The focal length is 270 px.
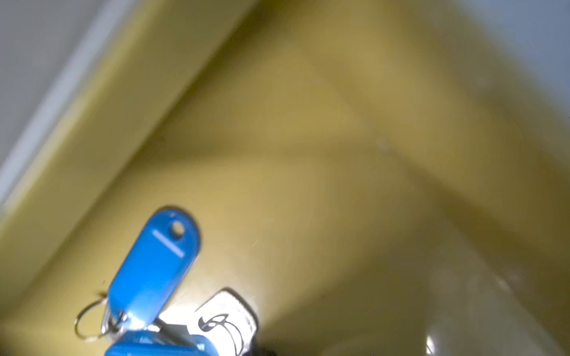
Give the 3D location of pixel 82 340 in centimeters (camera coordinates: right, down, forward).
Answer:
(-9.5, 7.1, 10.7)

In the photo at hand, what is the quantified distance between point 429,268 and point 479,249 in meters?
0.01

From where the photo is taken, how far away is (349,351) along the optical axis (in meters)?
0.09

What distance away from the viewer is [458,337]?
84mm

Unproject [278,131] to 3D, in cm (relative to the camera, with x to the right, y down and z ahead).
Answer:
(-0.3, -1.4, 9.1)

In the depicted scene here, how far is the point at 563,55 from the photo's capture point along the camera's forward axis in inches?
3.26

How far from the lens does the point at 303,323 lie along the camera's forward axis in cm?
9.2

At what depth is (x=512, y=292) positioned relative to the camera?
0.271 feet

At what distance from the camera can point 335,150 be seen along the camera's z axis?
8.9 centimetres

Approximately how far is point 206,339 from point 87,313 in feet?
0.20

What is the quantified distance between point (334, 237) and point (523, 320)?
0.184 feet

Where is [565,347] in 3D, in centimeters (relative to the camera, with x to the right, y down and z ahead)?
(7.8, 4.5, 8.0)

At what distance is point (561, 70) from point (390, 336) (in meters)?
0.08

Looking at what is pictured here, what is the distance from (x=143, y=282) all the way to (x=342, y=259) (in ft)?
0.25

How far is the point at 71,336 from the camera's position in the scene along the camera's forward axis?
108 mm

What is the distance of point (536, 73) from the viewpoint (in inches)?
3.29

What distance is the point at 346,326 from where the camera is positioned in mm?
90

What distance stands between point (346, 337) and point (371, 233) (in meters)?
0.03
